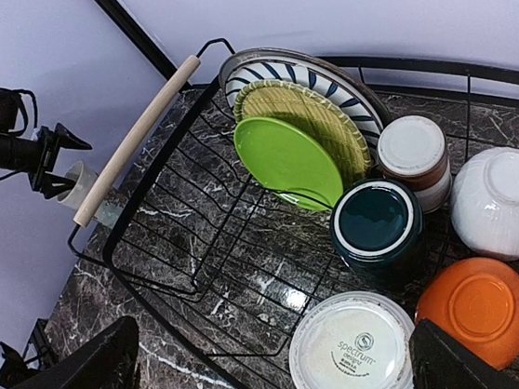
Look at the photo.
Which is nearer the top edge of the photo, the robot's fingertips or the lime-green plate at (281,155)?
The lime-green plate at (281,155).
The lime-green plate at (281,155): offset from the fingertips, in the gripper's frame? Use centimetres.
0.7 cm to the right, 5.2 cm down and 29.4 cm forward.
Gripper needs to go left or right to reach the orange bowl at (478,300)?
Right.
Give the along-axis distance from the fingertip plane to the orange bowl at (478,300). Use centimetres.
About 8.2 cm.
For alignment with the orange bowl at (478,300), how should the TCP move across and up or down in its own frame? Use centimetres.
16.2 cm to the right and 8.8 cm down.
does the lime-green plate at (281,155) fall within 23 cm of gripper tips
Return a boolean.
False
